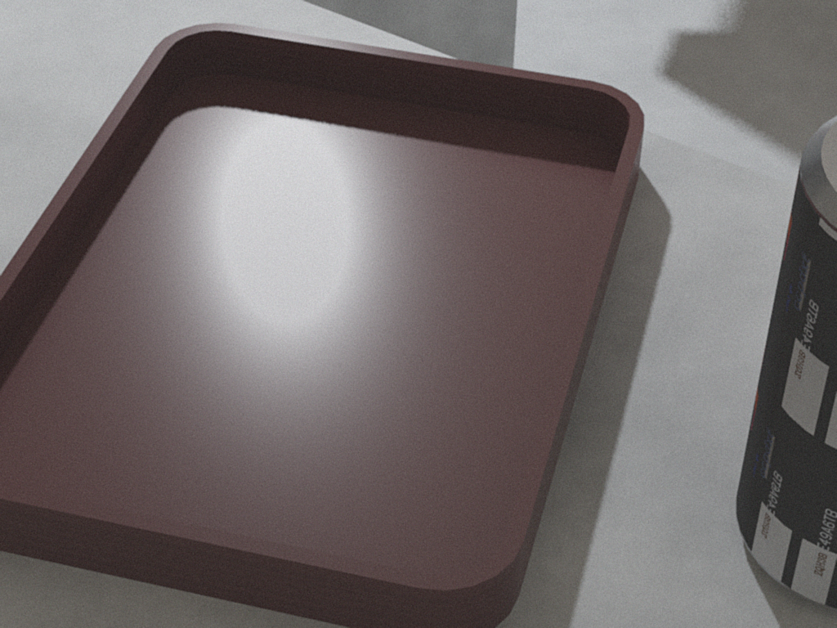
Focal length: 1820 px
### What is the range offset of the spot at x=109, y=314 behind the spot at x=286, y=605 (meters)? Roughly is fine. Return JSON.
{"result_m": 0.08}

### The tray at pixel x=312, y=326 is how far from the spot at x=589, y=213 (meters)? Roughly is fine. Return JSON.
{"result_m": 0.10}

### Find the depth of the tray at pixel x=312, y=326. Give it in meters. Roughly is fine. Return JSON.
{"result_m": 0.55}

### Which sits further from the lens, the spot at x=418, y=39 or the spot at x=539, y=473? Return JSON.
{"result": "spot at x=418, y=39"}

### Give the 3D distance separating the spot at x=109, y=314 and the spot at x=158, y=558. Give it in meters. Roughly is fine. Return JSON.
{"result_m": 0.11}

### camera to the spot at x=572, y=446 distance pls
Give it in meters. Roughly is fine. Return JSON.
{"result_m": 0.51}

